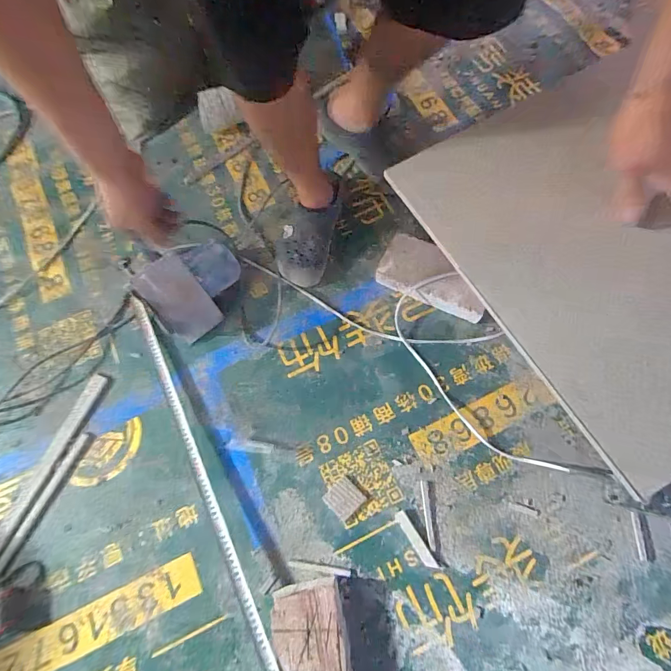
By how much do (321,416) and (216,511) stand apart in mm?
238

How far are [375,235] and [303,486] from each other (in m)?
0.54

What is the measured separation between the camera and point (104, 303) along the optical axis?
80.1 cm

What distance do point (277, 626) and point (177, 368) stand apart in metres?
0.47

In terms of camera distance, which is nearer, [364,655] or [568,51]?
[364,655]

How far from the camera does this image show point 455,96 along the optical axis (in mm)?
942

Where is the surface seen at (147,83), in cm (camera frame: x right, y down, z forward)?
(-41.1, -54.9, 81.7)

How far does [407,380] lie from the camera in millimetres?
719

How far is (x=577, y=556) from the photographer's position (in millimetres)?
619

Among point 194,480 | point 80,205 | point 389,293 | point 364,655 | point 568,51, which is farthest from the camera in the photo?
point 568,51

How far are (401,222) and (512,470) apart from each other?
540 millimetres

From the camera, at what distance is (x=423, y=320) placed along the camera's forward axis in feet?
2.49

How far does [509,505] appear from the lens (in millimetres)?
647

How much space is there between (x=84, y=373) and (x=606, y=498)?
97.9 centimetres

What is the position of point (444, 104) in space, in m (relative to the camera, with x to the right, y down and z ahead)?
(0.269, -0.570, 0.926)

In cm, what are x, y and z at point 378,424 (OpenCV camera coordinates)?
(7.9, 16.6, 69.6)

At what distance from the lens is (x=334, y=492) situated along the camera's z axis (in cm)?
66.6

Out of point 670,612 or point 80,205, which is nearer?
point 670,612

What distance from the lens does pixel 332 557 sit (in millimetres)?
631

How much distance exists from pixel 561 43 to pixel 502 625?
1326 mm

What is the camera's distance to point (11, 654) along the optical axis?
1.955 ft

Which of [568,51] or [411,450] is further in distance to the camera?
[568,51]

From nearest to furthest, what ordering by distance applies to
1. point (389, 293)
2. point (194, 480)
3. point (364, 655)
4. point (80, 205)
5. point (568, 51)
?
point (364, 655)
point (194, 480)
point (389, 293)
point (80, 205)
point (568, 51)
